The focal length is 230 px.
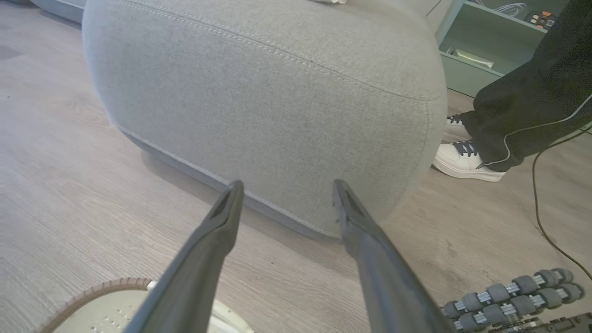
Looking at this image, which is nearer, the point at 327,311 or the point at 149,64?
the point at 149,64

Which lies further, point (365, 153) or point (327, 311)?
point (327, 311)

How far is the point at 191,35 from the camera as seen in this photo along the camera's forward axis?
0.839 ft

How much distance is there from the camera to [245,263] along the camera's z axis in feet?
1.307

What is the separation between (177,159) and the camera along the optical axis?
0.387 m

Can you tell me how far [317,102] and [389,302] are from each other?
0.657ft

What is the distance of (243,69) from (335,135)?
0.403ft

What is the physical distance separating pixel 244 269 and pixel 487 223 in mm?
645

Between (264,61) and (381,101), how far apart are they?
0.127 metres

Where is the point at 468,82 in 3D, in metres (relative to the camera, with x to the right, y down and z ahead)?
(1.046, -0.463, 1.326)

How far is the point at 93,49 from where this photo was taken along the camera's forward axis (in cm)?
32.2

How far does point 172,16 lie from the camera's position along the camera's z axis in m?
0.260

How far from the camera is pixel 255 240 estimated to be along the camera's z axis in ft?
1.415

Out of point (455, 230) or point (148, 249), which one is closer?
point (148, 249)

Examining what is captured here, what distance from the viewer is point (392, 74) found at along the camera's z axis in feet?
0.759

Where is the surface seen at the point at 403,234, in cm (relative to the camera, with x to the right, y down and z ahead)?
(25.0, 17.1, 51.2)

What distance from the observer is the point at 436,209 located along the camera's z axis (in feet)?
1.957

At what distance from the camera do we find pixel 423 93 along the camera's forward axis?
0.771 feet

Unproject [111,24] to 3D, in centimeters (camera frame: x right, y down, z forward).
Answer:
(-24.5, -18.1, 29.1)

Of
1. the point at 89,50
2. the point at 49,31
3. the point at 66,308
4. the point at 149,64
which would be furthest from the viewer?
the point at 49,31

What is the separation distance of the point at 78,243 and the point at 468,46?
186.7 cm

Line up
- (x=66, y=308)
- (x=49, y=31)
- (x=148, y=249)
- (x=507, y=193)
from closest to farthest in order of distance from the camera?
(x=66, y=308) < (x=148, y=249) < (x=507, y=193) < (x=49, y=31)

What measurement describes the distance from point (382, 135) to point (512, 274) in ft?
1.848
